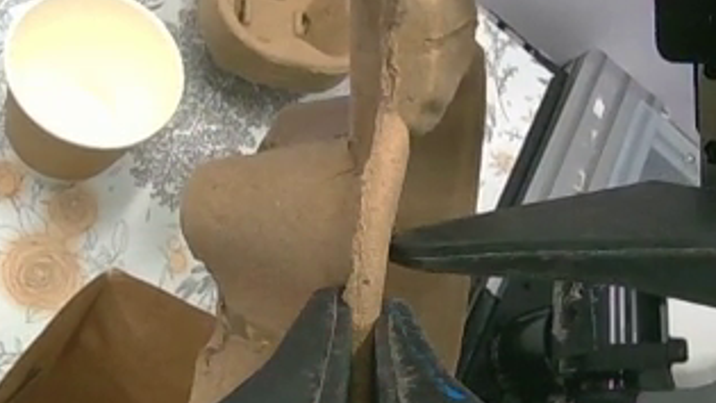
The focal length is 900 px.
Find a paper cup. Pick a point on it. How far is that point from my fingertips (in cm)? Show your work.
Where the fingertips would meet: pixel (362, 312), depth ≈ 14.9 cm
Paper cup: pixel (94, 60), depth ≈ 44.7 cm
Ahead = object depth - fingertip depth = 44.7 - 14.9 = 29.8 cm
Right of the fingertips ≈ -13.7 cm
Down from the fingertips ≈ -9.0 cm
Total distance = √(ahead² + right² + down²) = √(29.8² + (-13.7)² + (-9.0)²) = 34.0 cm
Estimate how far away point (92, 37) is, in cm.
45.0
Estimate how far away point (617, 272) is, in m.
0.16
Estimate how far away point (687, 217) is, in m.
0.17
